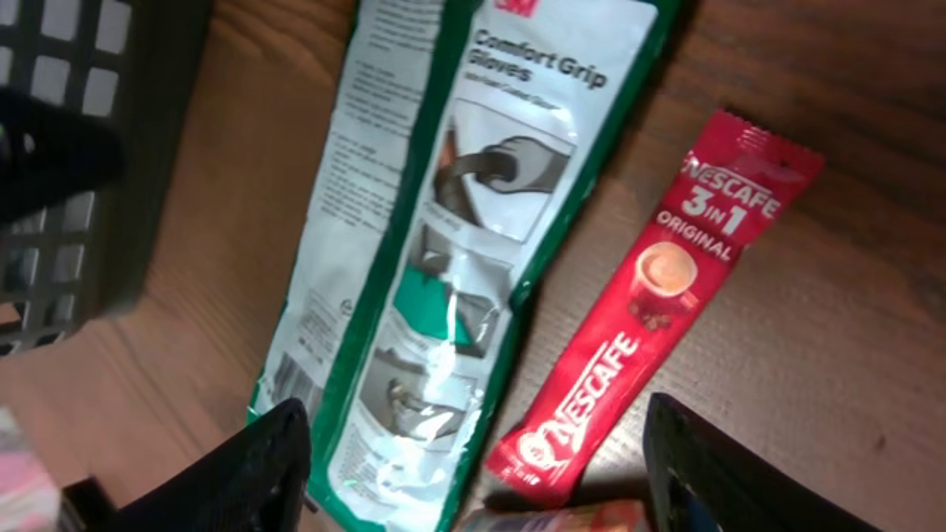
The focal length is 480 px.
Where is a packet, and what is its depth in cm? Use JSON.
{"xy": [747, 172], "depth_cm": 14.4}
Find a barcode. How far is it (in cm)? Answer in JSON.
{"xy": [293, 384], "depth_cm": 24.5}
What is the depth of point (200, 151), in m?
0.303
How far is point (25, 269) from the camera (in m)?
0.272
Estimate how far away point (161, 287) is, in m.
0.337
